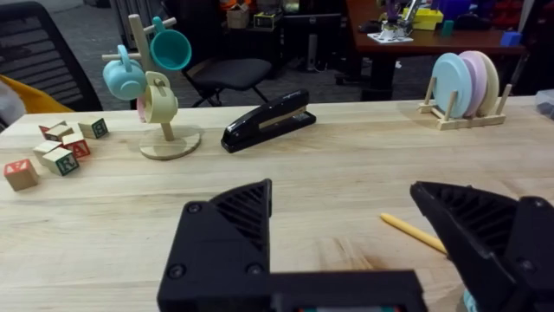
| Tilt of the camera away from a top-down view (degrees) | 55 |
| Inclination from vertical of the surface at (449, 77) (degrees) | 7 |
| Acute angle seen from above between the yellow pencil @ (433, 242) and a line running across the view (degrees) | 44 |
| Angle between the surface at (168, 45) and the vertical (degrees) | 1 |
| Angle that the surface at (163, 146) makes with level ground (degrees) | 1 |
